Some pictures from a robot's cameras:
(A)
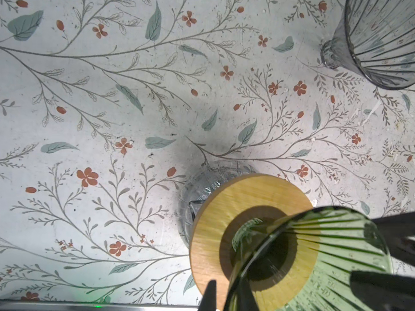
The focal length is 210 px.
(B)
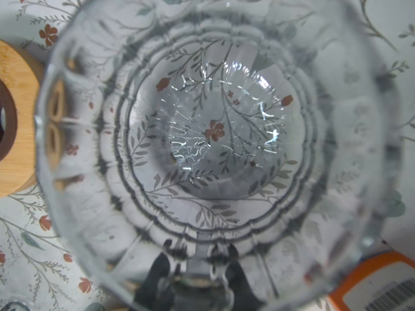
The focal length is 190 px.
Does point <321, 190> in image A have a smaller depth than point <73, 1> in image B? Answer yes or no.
No
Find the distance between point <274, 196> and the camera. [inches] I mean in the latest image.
Roughly 5.4 in
